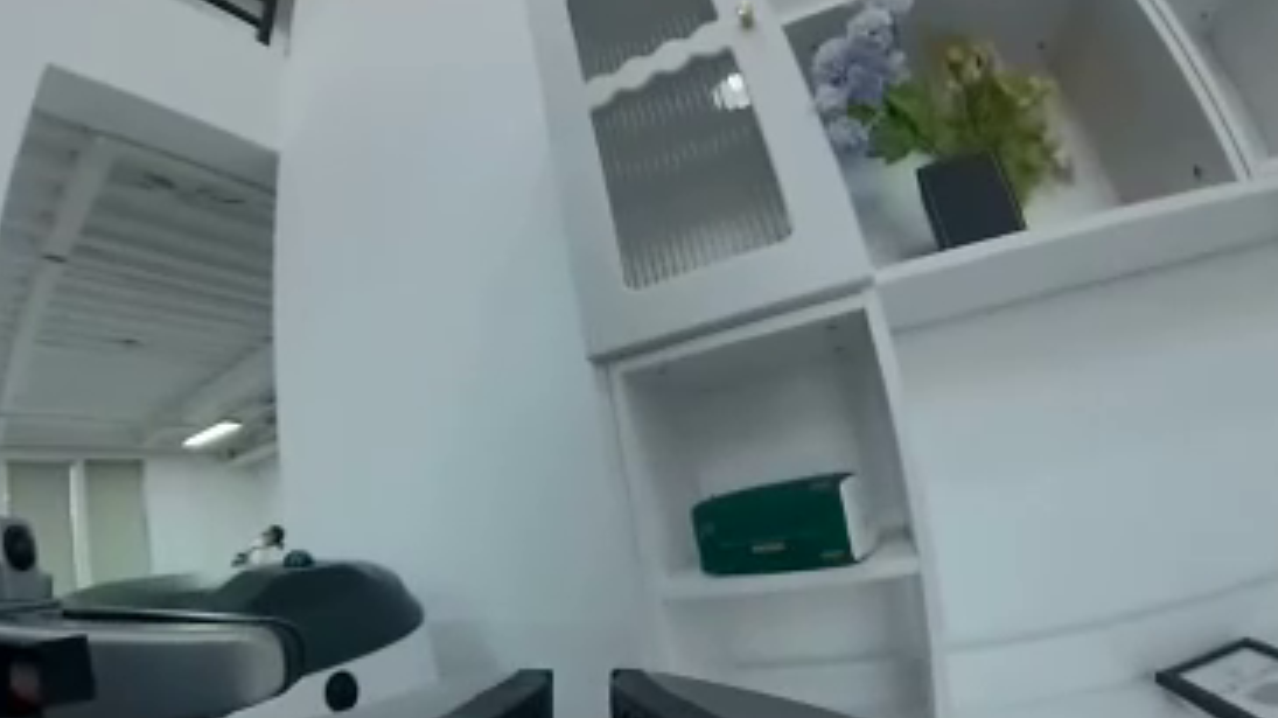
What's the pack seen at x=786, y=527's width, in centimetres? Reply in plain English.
Just about 8 centimetres.
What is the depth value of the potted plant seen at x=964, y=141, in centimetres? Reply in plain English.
46 centimetres, roughly.
